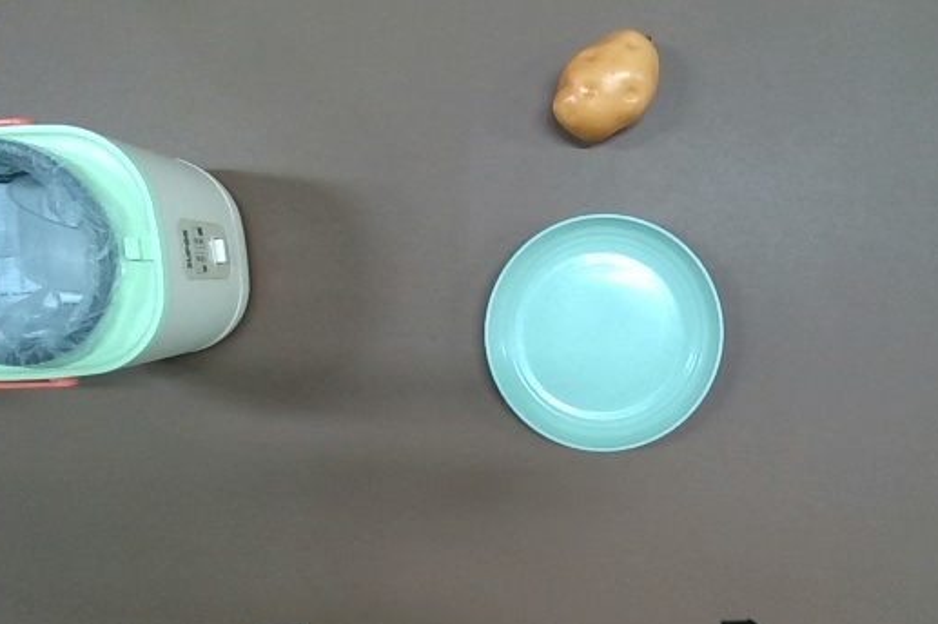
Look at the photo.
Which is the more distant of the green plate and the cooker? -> green plate
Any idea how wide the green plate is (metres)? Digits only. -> 0.198
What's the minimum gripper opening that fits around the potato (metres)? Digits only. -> 0.092
